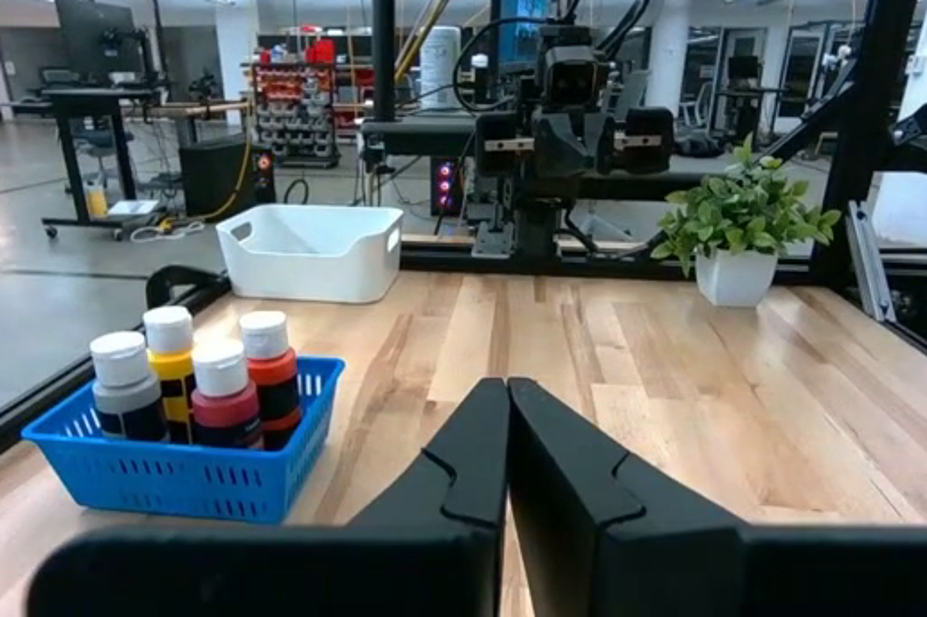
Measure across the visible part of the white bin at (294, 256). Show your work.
Actual size ≈ 19.8 cm
Opposite edges: (223, 249), (399, 257)
Apparent size = √((399 - 223)² + (257 - 249)²) = 176 px
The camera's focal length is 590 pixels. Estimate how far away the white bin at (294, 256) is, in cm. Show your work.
Depth = focal length · actual size / apparent size = 590 · 19.8 / 176 = 66.4 cm
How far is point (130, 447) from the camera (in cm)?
31.0
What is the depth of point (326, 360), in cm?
39.8
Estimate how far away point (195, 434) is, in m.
0.327
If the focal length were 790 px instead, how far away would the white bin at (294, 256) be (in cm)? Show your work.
Depth = focal length · actual size / apparent size = 790 · 19.8 / 176 = 88.9 cm
